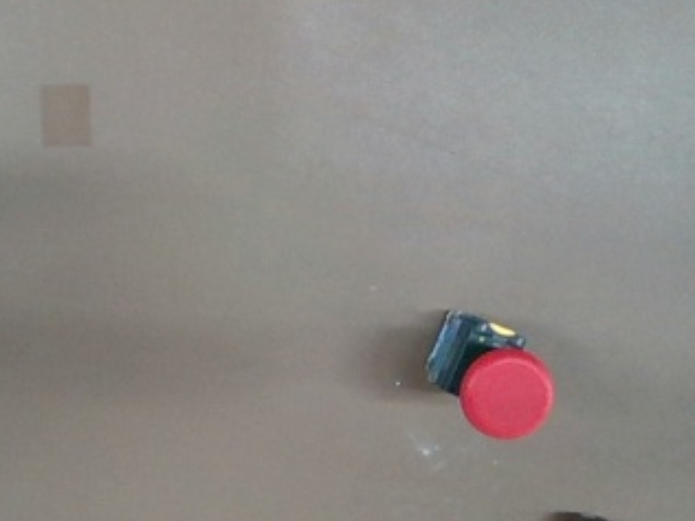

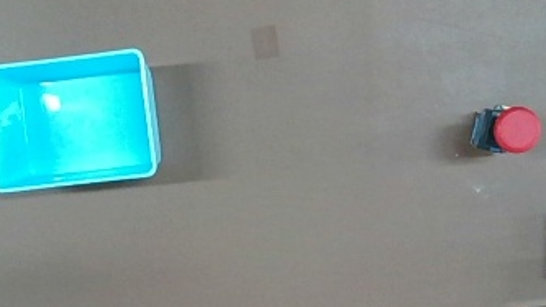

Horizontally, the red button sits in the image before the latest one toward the right.
